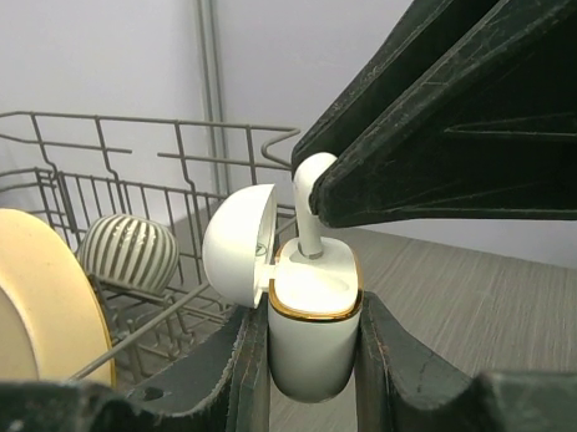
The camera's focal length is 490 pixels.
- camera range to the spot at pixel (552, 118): 12.4 cm
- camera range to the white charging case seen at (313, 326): 10.8 cm
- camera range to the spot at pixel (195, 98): 93.9 cm
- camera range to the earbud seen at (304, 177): 13.0 cm
